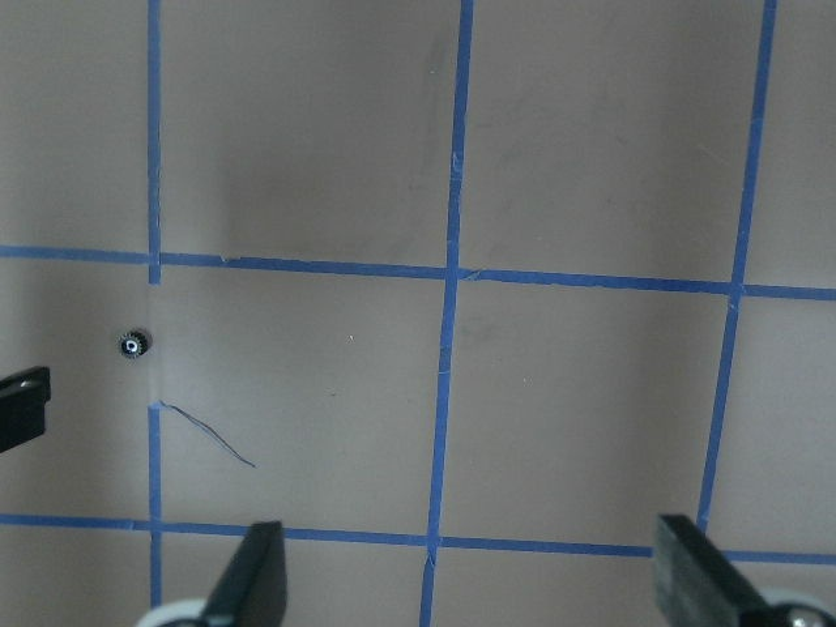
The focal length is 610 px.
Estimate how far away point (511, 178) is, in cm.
49.0
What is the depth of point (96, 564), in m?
0.545
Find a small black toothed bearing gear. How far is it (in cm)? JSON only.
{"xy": [135, 342], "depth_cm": 50.4}
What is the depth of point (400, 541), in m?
0.542
